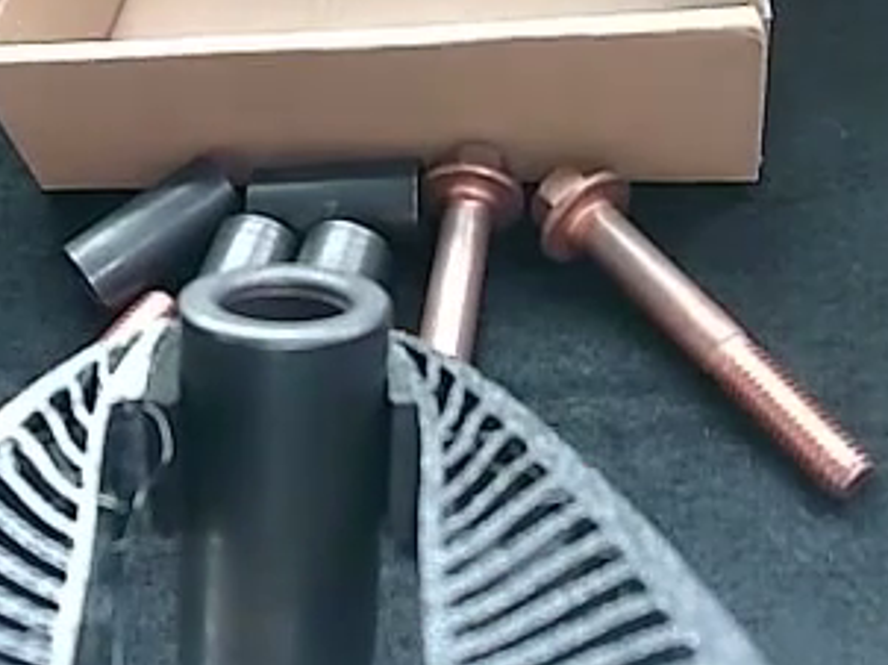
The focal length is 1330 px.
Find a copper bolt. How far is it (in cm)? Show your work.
Position in the image: (580, 207)
Edge pixels: (546, 179), (856, 489)
Apparent span = √((856 - 546)² + (489 - 179)²) = 438 px
Real span ≈ 7.7 cm
Depth = focal length · real span / apparent span = 1330 · 7.7 / 438 = 23.4 cm
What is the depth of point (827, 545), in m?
0.209
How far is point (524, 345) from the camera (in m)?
0.248
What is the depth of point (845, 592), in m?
0.203
